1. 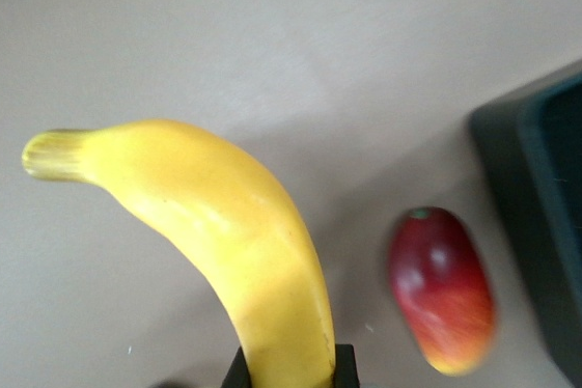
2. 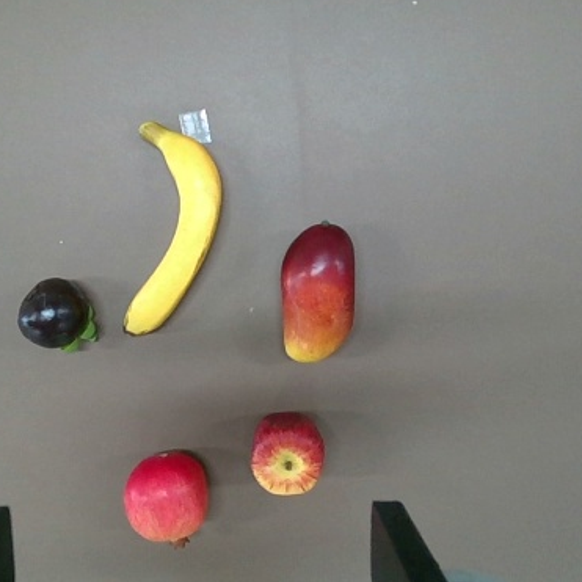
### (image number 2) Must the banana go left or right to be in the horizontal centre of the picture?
right

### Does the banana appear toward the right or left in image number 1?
left

